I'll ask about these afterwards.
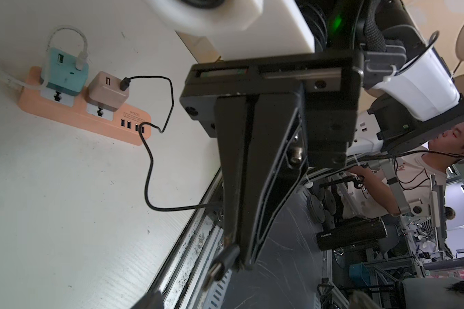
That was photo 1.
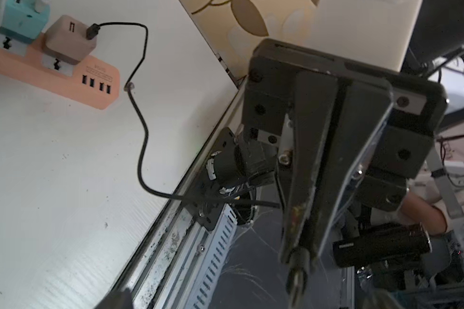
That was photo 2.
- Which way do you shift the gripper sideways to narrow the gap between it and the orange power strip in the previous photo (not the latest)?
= left
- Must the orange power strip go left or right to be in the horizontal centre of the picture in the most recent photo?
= right
